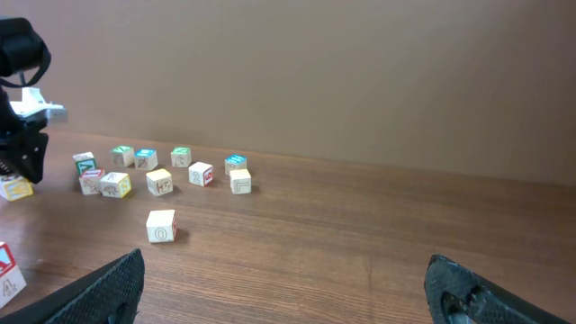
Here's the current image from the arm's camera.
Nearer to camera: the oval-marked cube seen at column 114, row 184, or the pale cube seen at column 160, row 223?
the pale cube
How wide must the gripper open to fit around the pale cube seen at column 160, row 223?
3.4 cm
